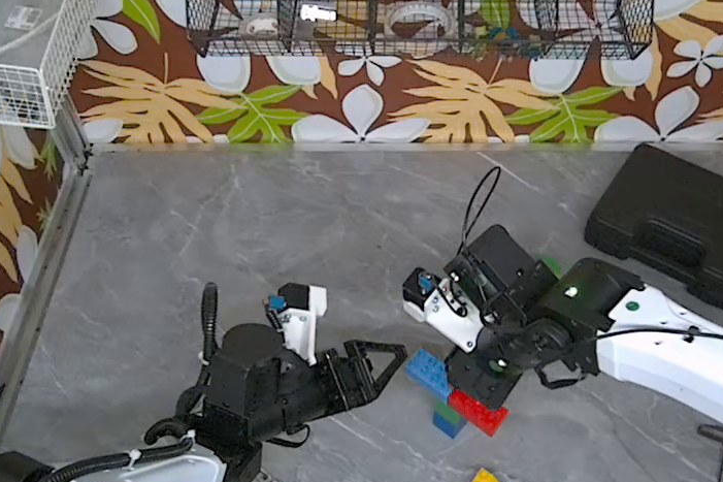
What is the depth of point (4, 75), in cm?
77.4
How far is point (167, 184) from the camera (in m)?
1.194
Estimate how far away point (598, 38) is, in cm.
110.3
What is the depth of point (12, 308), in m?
1.085
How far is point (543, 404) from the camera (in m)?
0.954
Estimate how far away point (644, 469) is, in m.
0.902
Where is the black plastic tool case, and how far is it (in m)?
(662, 204), 1.104 m
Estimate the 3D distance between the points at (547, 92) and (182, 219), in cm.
60.0
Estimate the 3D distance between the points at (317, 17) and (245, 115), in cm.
28.3
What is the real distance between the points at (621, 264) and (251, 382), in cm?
60.1
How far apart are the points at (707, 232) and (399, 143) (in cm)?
50.1
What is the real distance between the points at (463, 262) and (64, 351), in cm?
61.9
